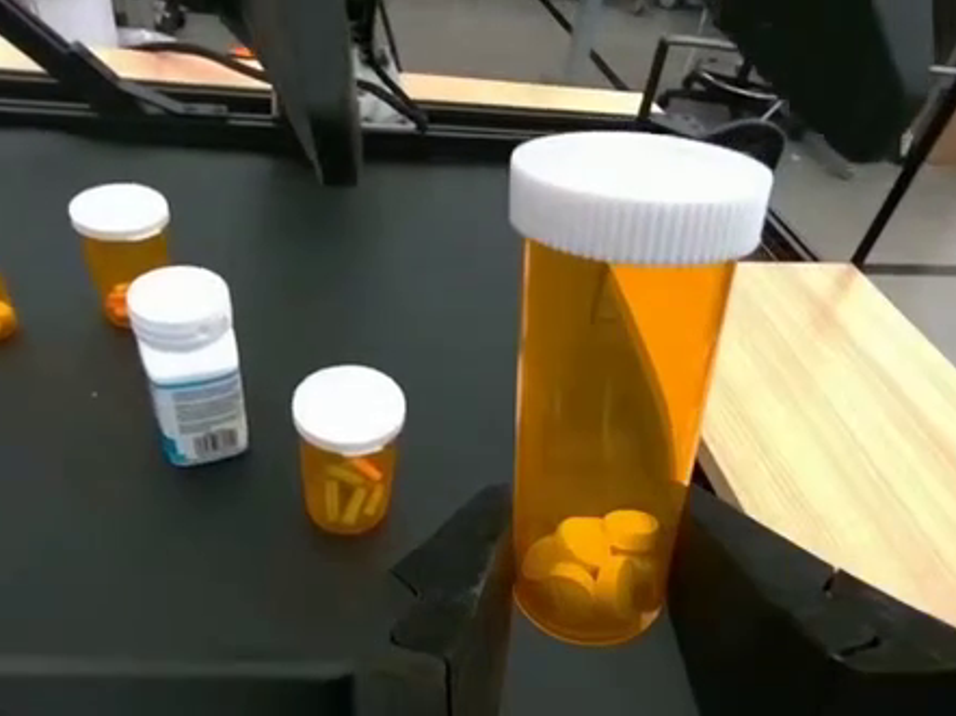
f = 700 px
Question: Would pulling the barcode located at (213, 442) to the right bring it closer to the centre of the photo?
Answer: yes

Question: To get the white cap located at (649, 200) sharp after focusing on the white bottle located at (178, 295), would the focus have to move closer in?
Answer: yes

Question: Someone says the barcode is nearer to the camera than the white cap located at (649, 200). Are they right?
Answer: no

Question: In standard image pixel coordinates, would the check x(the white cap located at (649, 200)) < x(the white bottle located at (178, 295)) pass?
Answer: no

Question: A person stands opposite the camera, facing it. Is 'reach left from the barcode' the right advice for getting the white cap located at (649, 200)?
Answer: yes

